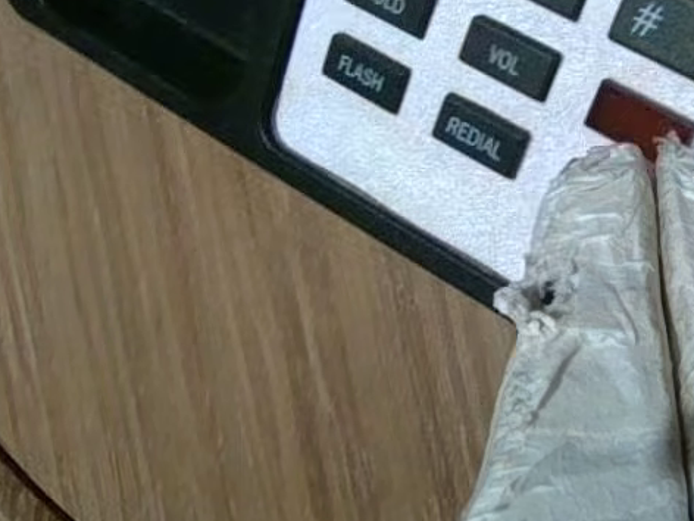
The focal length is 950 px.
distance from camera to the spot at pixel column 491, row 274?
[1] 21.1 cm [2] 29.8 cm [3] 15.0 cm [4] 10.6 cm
[3]
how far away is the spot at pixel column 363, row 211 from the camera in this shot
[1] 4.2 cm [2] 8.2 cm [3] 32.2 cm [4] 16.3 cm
[4]
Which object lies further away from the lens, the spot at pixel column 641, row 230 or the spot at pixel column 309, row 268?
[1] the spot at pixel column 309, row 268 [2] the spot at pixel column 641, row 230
[1]
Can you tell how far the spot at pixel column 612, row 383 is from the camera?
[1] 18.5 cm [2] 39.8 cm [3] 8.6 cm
[3]
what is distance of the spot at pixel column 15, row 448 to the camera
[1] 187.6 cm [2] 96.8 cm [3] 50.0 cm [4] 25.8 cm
[4]
